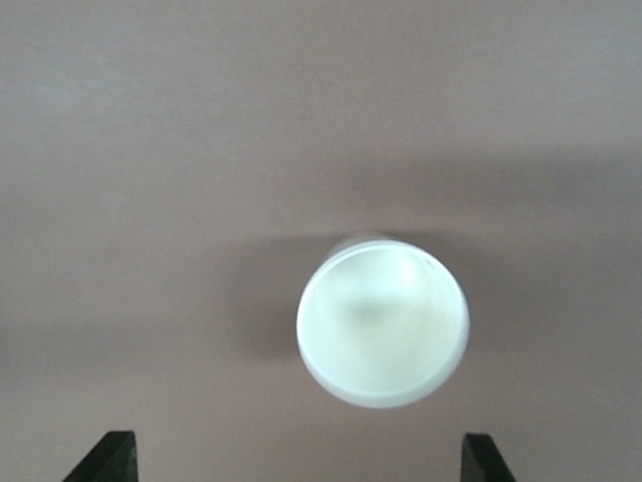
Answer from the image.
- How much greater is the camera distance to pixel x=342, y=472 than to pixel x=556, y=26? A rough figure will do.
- Looks like 2 inches.
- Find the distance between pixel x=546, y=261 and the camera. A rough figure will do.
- About 13 inches from the camera.
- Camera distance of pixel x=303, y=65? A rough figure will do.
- 12 inches or so.
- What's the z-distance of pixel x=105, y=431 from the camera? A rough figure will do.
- I'd say 14 inches.
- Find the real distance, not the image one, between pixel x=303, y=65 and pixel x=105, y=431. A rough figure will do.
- Roughly 10 inches.
